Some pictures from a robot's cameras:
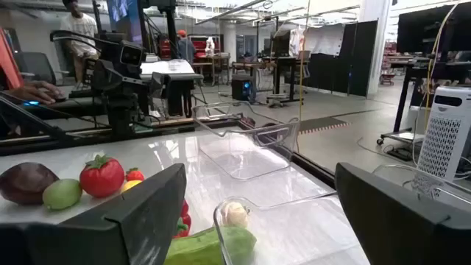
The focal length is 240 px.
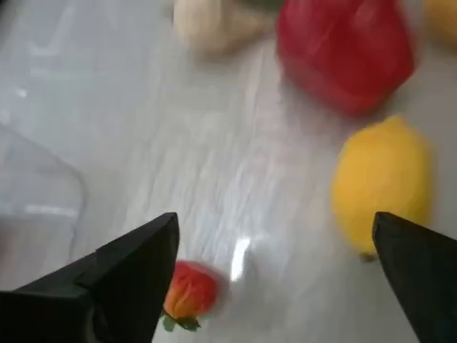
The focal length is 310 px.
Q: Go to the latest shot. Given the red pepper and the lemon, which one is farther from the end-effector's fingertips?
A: The red pepper
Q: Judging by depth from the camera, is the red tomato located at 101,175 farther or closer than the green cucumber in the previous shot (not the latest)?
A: Farther
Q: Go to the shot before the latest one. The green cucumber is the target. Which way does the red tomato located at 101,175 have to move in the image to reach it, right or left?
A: Right
